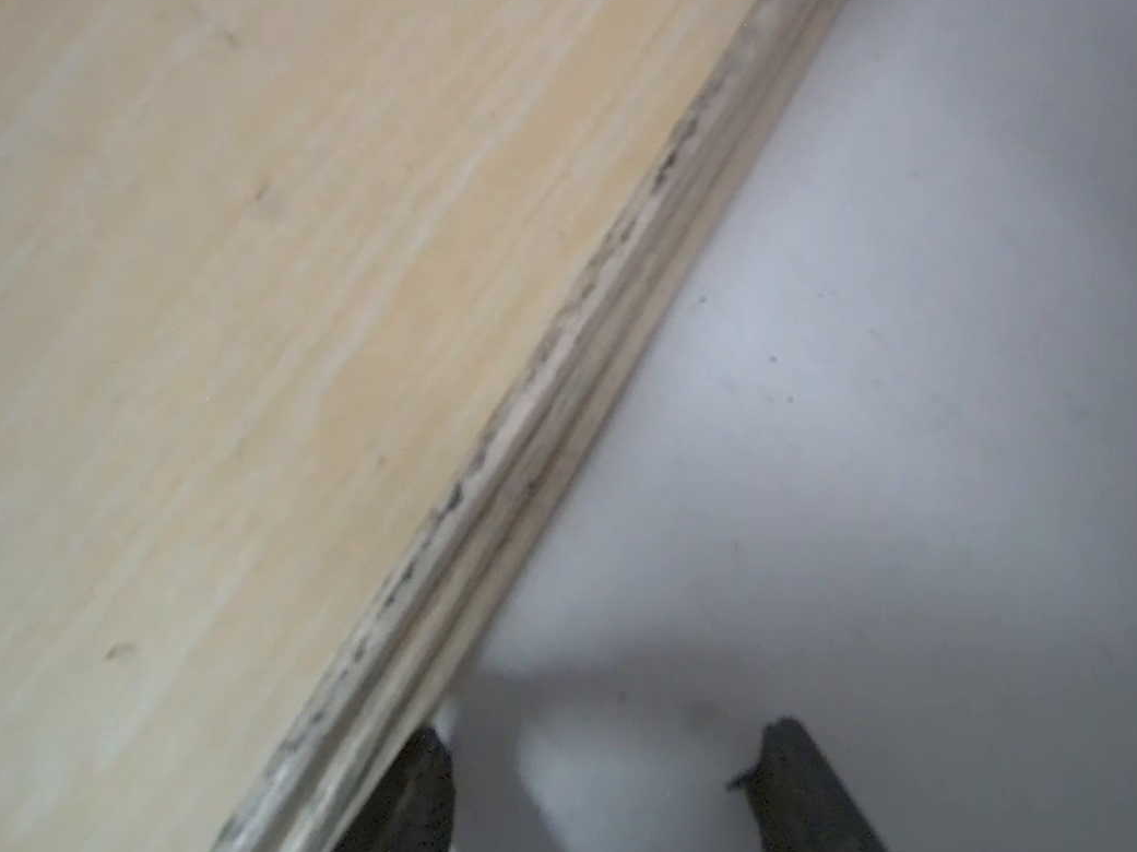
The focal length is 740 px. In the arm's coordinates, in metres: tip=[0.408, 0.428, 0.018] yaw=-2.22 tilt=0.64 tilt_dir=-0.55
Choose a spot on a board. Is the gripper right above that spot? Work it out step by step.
Board: at (13, 205)
Spot straight below the gripper: (608, 757)
Gap right in the image ≈ -0.081 m
Gap up in the image ≈ 0.068 m
Image right, in the arm's axes = (cos(yaw), sin(yaw)) = (cos(-2.22), sin(-2.22)) = (-0.605, -0.797)
Image up, in the arm's axes = (-sin(yaw), cos(yaw)) = (0.797, -0.605)
Move = gap right * image right + gap up * image up = -0.081 * (-0.605, -0.797) + 0.068 * (0.797, -0.605) = (0.103, 0.023) m
Goal = tip + move = (0.408, 0.428) + (0.103, 0.023) = (0.511, 0.451) m
Distance to move = sqrt(0.103^2 + 0.023^2) = 0.106 m
Lined up (within 0.02 m)? 0.106 >= 0.02, so no
